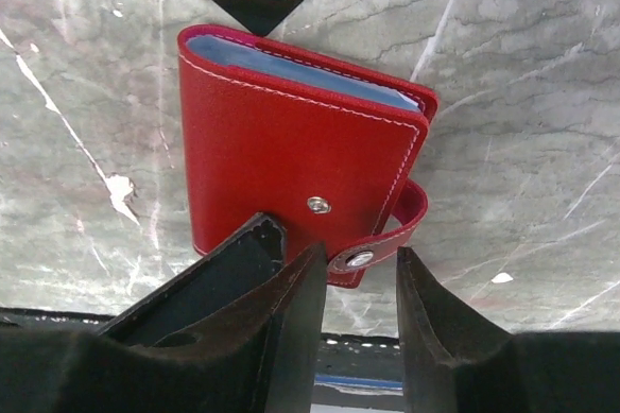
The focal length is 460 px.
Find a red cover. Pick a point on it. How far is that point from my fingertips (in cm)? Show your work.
Where the fingertips would meet: pixel (358, 252), depth ≈ 14.9 cm
Red cover: pixel (291, 142), depth ≈ 14.1 cm
Forward = object depth − fingertip depth = 14.1 − 14.9 = -0.8 cm
Right of the fingertips ≈ -2.0 cm
Down from the fingertips ≈ -3.4 cm
Straight-line distance = √(forward² + right² + down²) = √((-0.8)² + (-2.0)² + (-3.4)²) = 4.0 cm
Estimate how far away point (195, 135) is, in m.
0.14
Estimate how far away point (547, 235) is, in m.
0.19
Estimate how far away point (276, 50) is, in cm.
13.3
